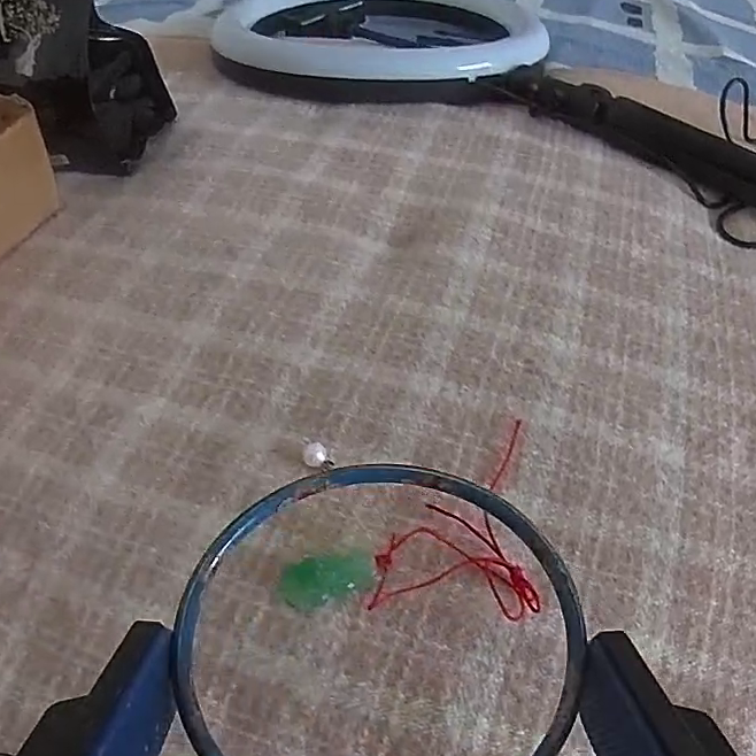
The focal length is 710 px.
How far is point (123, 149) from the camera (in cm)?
36.5
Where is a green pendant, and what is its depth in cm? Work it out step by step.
Position in the image: (318, 580)
Endpoints: (281, 597), (371, 557)
Size in the image = √((371 - 281)² + (597 - 557)²) = 98 px
True size ≈ 3.2 cm
Distance from the camera = focal length · true size / size in the image = 710 · 3.2 / 98 = 23.2 cm
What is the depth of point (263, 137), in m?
0.386
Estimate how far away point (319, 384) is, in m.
0.274
